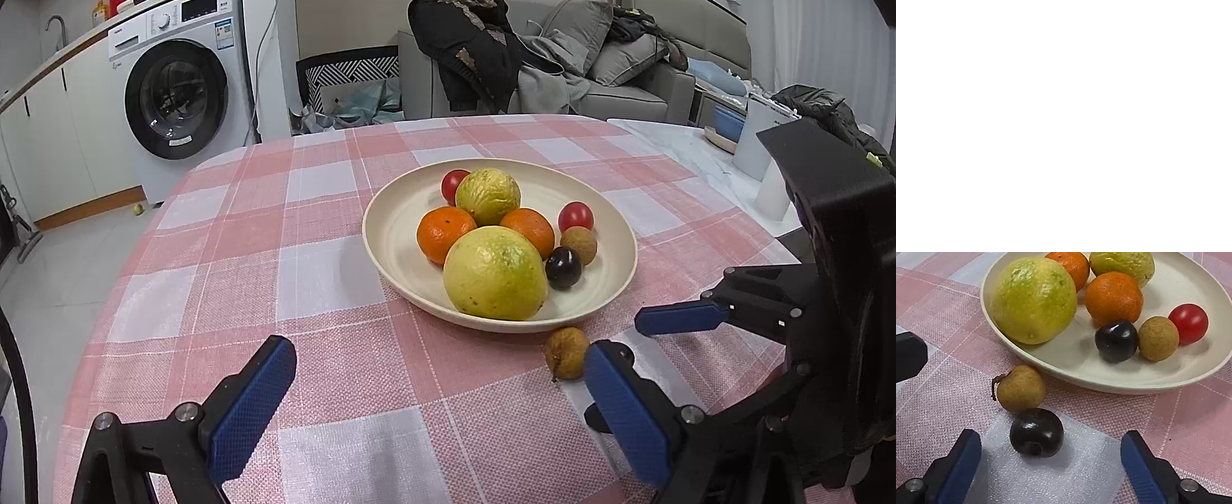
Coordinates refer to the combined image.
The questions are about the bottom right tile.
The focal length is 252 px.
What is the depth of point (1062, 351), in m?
0.159
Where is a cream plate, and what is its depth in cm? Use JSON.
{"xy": [1219, 318], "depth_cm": 16.1}
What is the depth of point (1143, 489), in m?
0.084
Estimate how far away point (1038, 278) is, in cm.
12.7
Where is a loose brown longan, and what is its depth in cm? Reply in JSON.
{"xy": [1021, 387], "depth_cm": 12.3}
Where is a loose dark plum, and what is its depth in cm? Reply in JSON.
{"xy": [1037, 433], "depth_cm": 11.0}
